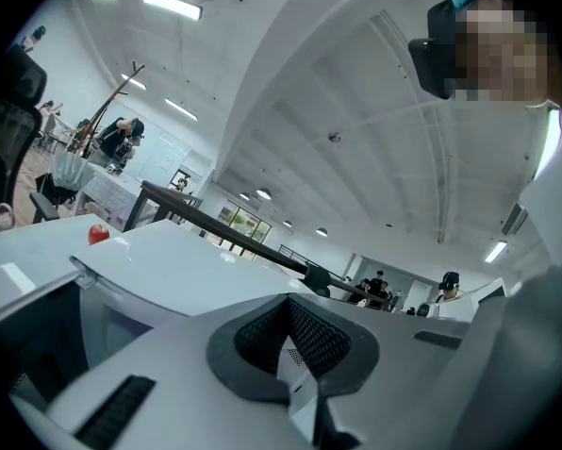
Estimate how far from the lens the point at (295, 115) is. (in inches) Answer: From where the picture was taken, the point at (295, 115) is about 96 inches away.
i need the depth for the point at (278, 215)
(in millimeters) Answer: The depth of the point at (278, 215) is 6093 millimeters.
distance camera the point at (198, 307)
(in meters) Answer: In this image, the depth of the point at (198, 307) is roughly 0.10 meters.
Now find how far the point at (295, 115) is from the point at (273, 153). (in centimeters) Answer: The 3D distance between the point at (273, 153) and the point at (295, 115) comes to 140 centimeters.
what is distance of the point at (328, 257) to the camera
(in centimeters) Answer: The camera sees the point at (328, 257) at a depth of 590 centimeters.
